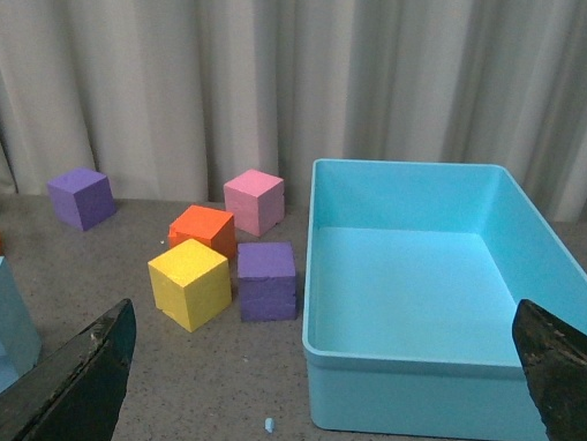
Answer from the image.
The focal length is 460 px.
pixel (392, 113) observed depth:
68cm
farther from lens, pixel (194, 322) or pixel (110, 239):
pixel (110, 239)
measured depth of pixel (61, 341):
46cm
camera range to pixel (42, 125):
64cm
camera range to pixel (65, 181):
63cm
